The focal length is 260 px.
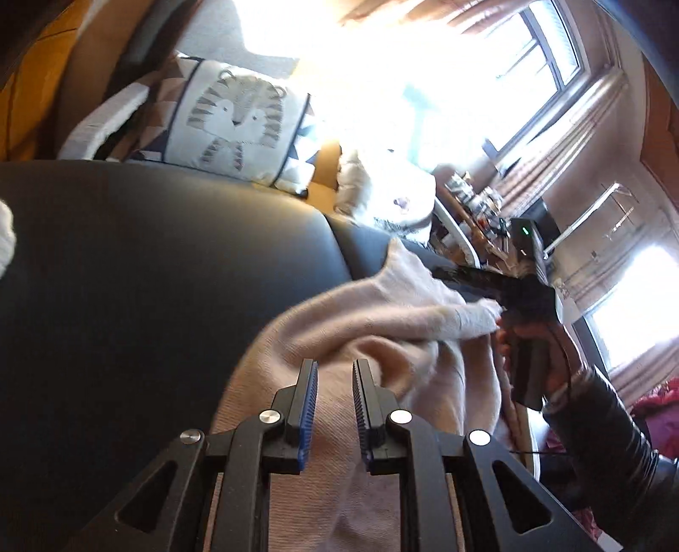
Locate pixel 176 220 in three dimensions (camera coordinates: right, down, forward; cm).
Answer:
(-16.3, -7.4, 22.3)

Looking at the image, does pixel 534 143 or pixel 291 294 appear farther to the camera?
pixel 534 143

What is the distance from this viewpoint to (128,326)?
14.4cm

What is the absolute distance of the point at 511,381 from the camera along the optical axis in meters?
0.22

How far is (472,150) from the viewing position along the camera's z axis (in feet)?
4.36

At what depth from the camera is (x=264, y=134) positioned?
1.836ft

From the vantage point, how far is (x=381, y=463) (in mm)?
66

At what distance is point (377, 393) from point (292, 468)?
0.146 ft

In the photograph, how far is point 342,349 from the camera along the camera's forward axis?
201 mm

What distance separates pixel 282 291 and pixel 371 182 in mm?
644

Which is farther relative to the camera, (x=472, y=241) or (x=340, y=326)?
(x=472, y=241)

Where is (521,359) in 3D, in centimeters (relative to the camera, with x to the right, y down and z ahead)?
(19.7, 7.1, 21.5)

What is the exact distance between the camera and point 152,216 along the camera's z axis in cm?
20.5

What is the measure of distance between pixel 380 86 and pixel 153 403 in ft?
3.26

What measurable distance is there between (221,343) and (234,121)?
0.59m

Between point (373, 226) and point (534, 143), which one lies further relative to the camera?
point (534, 143)

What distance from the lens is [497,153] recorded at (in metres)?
1.44
